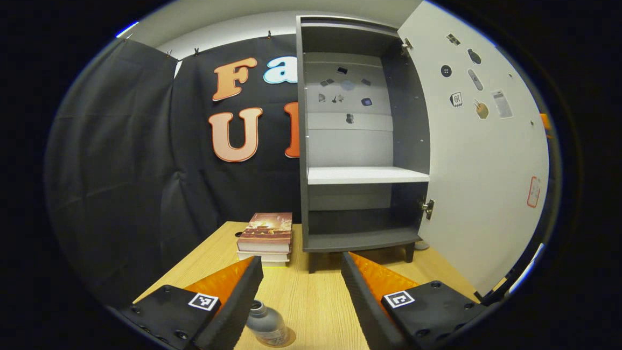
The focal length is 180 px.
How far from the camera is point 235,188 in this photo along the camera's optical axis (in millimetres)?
830

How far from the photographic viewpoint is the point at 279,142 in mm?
792

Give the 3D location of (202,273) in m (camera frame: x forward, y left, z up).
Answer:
(0.392, 0.351, -0.370)

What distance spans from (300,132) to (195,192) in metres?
0.81

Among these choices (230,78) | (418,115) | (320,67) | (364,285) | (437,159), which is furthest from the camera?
(230,78)

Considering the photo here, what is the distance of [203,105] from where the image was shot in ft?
2.48

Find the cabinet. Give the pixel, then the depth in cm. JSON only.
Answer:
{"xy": [357, 146], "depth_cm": 64.7}

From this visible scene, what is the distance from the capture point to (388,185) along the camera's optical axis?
635 millimetres

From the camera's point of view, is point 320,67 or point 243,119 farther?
point 243,119

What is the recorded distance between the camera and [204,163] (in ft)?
2.70

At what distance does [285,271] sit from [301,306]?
0.540ft

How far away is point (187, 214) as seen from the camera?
30.94 inches

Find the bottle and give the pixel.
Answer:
(267, 324)

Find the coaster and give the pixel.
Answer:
(286, 339)

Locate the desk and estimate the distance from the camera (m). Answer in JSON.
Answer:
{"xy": [311, 301], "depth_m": 0.330}

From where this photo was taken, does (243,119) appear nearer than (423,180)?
No

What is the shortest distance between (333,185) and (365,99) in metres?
0.42

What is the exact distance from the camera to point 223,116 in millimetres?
767

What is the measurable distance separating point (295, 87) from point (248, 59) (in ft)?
1.23

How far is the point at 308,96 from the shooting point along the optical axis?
634mm

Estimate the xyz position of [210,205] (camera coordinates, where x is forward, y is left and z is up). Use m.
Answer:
(0.862, 0.583, -0.200)
